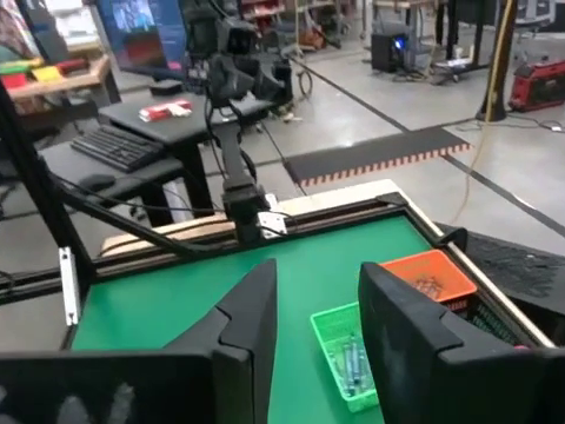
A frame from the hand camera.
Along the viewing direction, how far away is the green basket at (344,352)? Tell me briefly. The green basket at (344,352) sits 0.61m from the camera.
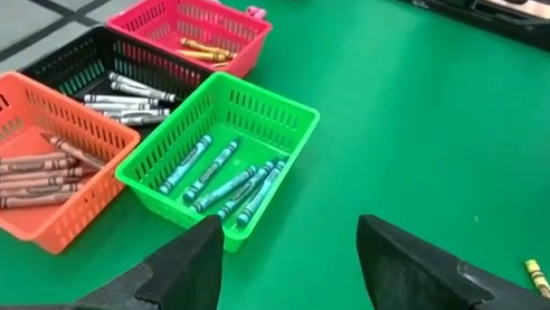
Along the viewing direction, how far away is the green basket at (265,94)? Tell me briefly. The green basket at (265,94) sits 0.35m from the camera.
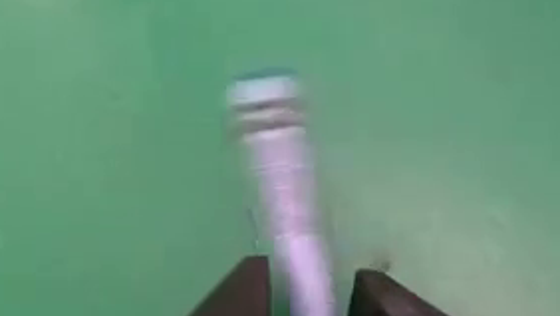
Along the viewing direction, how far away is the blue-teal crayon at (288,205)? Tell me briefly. The blue-teal crayon at (288,205) sits 0.11m from the camera.
